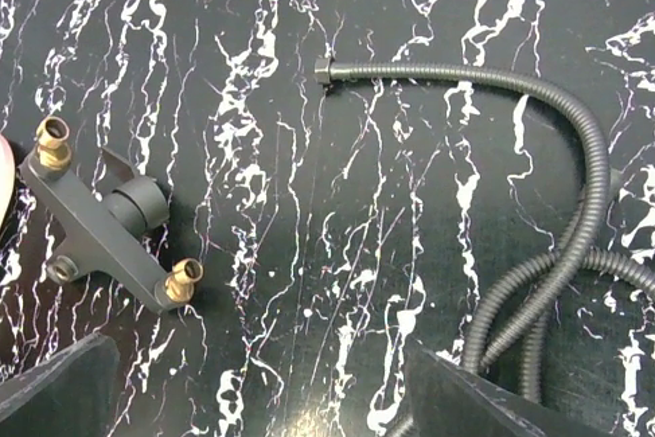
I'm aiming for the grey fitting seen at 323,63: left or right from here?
Right.
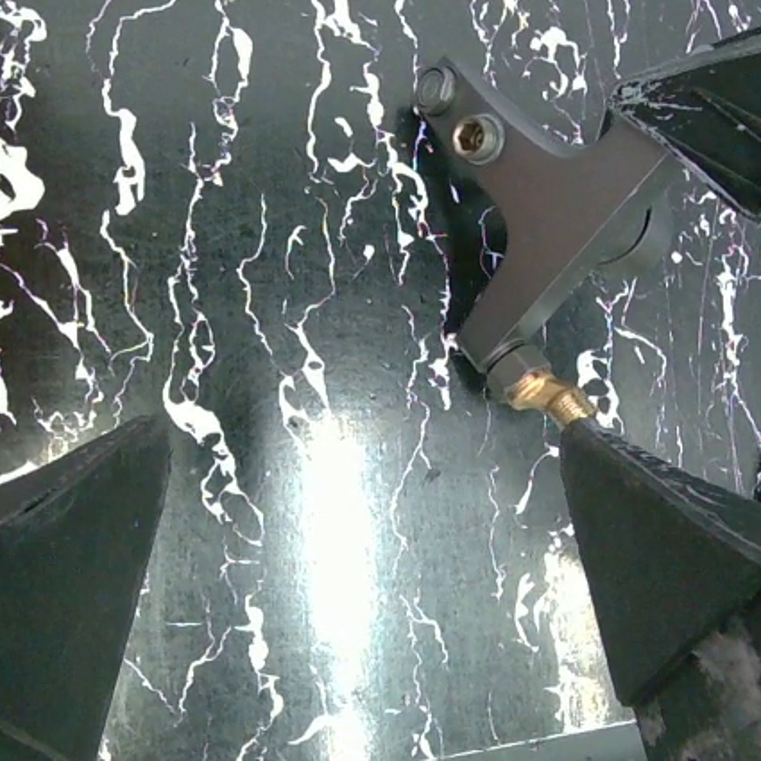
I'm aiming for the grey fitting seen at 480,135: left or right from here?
Right.
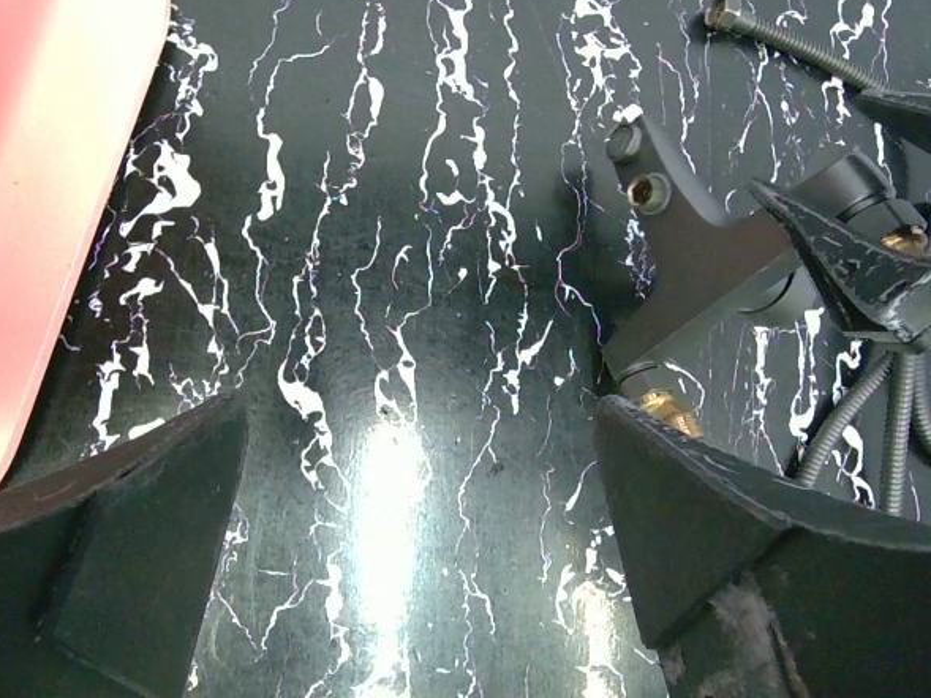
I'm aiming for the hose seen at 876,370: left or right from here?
Right.
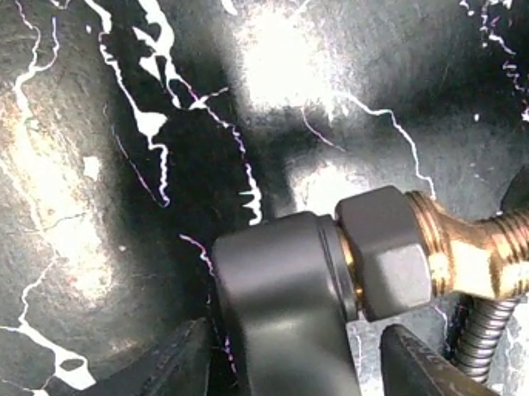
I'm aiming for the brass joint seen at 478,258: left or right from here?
Right.
